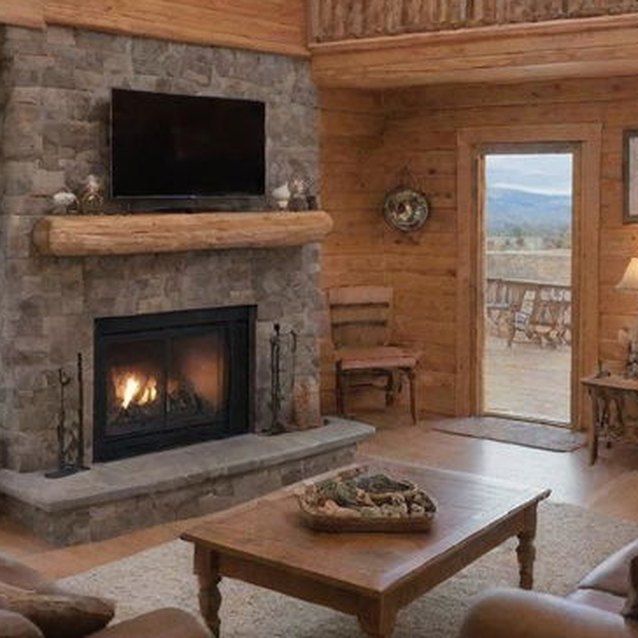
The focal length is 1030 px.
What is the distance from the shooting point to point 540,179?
25.3ft

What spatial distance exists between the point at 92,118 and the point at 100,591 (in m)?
2.49

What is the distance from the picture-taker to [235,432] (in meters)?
6.44

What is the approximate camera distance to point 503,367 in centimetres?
917

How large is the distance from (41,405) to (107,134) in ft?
4.84

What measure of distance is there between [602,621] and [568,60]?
3.98 meters

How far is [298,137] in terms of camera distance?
262 inches

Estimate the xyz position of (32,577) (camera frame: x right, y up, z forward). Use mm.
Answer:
(-873, -789, 3249)

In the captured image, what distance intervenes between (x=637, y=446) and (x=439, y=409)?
1.60 m

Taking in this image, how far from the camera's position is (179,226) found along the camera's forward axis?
569 cm

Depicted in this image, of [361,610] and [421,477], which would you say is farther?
[421,477]

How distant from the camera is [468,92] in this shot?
7.38m

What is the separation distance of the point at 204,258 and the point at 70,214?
96cm

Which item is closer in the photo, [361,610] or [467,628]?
[467,628]

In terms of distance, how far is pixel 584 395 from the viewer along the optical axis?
7.14m

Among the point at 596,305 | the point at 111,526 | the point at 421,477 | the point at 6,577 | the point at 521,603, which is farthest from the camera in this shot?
the point at 596,305

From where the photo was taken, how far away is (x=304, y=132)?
6.67 metres

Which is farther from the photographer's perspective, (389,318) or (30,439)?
(389,318)

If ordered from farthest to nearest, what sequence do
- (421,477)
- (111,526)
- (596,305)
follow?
(596,305)
(111,526)
(421,477)

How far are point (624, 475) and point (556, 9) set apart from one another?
2.75 m

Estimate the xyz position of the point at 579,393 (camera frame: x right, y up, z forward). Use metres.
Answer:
(1.82, -0.52, 7.15)

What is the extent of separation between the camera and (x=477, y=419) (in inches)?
297

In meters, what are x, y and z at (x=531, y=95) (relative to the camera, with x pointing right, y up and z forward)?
(1.49, 1.56, 7.09)
